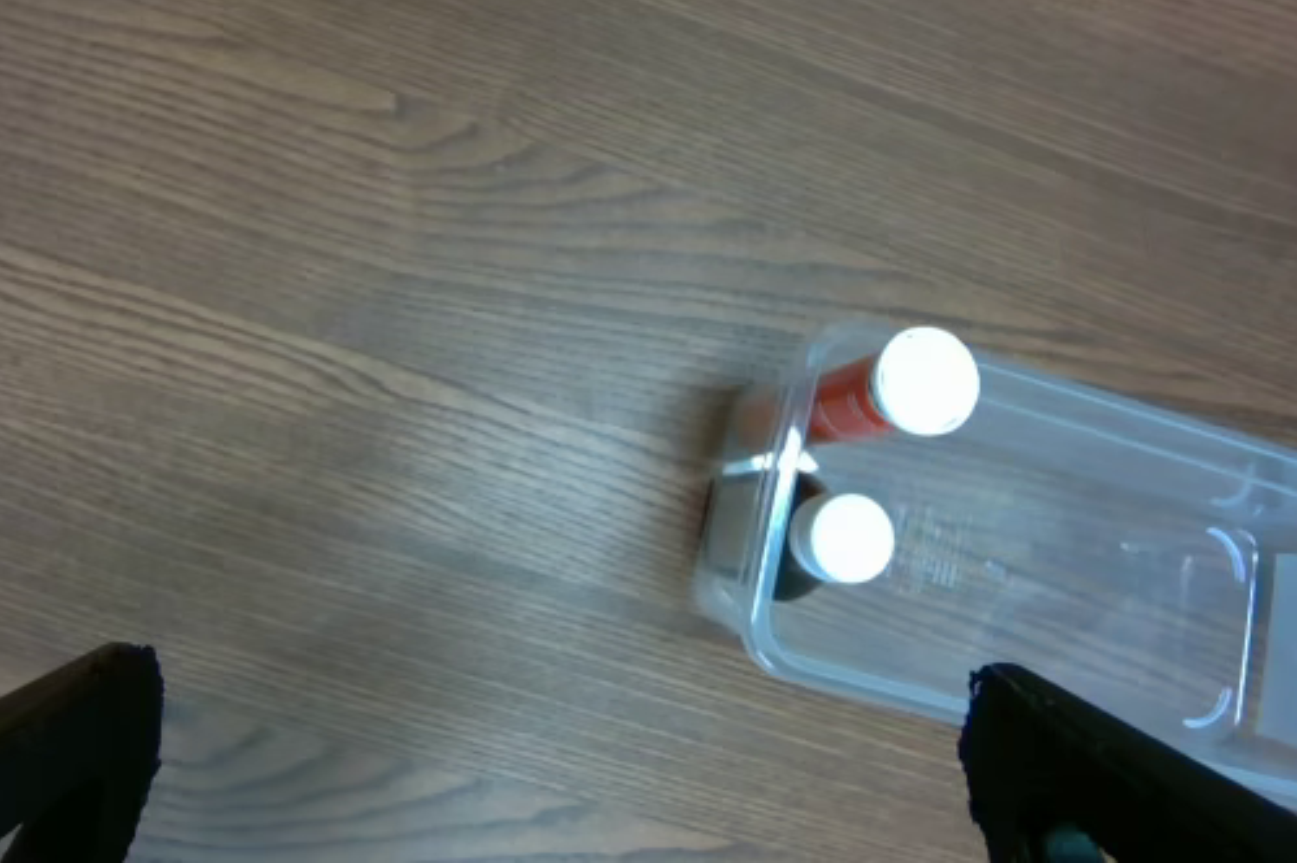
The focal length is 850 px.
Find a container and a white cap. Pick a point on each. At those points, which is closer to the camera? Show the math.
Container: at (1137, 552), depth ≈ 42.8 cm
White cap: at (843, 539), depth ≈ 28.0 cm
Compare the depths: 28.0 < 42.8
Answer: white cap
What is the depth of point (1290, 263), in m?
0.467
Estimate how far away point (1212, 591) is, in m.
0.432
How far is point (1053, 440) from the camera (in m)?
0.378
